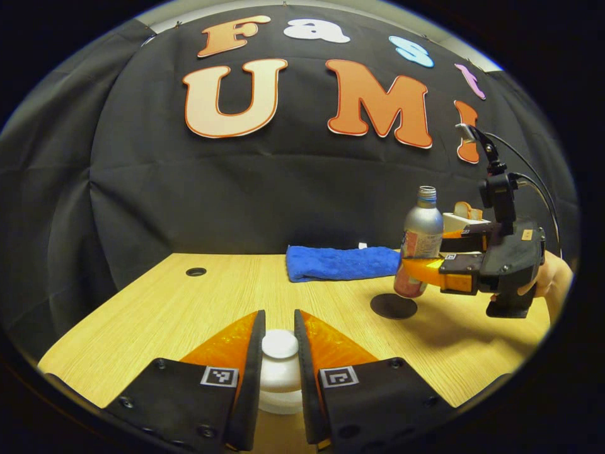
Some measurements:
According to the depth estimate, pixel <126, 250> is 18.5 inches from the camera.
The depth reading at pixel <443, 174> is 22.7 inches.
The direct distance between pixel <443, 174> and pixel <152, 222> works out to 39.2 inches.
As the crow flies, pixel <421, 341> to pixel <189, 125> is 29.9 inches.
